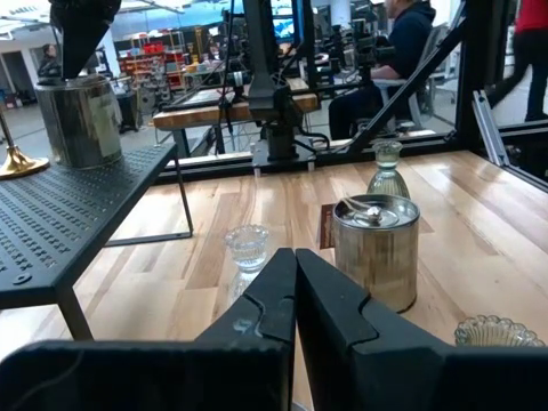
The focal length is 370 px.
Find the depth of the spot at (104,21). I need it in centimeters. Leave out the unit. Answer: 41.4
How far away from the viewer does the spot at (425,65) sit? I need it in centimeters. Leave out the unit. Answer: 68.2
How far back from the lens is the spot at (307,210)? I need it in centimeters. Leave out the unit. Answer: 57.8
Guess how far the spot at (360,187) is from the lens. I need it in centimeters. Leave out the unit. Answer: 63.6
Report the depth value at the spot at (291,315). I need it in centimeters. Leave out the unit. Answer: 6.8
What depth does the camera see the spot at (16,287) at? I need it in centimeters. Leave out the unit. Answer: 20.6
